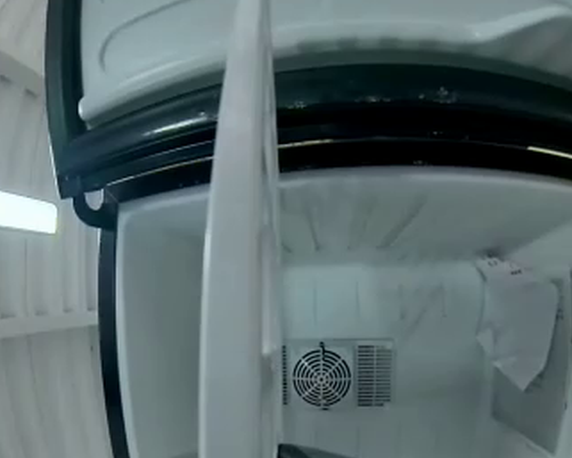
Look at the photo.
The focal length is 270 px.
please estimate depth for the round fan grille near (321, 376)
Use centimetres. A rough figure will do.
approx. 23 centimetres
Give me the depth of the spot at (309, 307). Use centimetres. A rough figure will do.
approx. 25 centimetres
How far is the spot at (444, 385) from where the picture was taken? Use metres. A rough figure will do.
approx. 0.21 metres
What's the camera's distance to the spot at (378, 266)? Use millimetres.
approx. 254 millimetres
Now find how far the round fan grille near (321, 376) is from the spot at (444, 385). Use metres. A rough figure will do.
approx. 0.13 metres
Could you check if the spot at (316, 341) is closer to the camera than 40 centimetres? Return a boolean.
true
